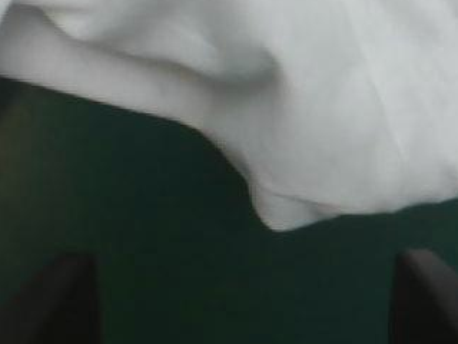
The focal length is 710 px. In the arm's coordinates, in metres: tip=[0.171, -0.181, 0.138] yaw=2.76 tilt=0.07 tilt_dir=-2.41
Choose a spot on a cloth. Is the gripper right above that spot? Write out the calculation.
Cloth: pixel (402, 6)
Spot straight below the gripper: (241, 175)
Gap right in the picture: about 0.039 m
Gap up in the picture: about 0.039 m
Picture right, in the arm's axes = (cos(yaw), sin(yaw)) = (cos(2.76), sin(2.76)) = (-0.928, 0.372)
Picture up, in the arm's axes = (-sin(yaw), cos(yaw)) = (-0.372, -0.928)
Move = gap right * picture right + gap up * picture up = 0.039 * (-0.928, 0.372) + 0.039 * (-0.372, -0.928) = (-0.051, -0.022) m
New position = tip + move = (0.171, -0.181) + (-0.051, -0.022) = (0.120, -0.203) m
Length of the move = sqrt((-0.051)^2 + (-0.022)^2) = 0.056 m
Lined up (within 0.02 m)? 0.056 >= 0.02, so no
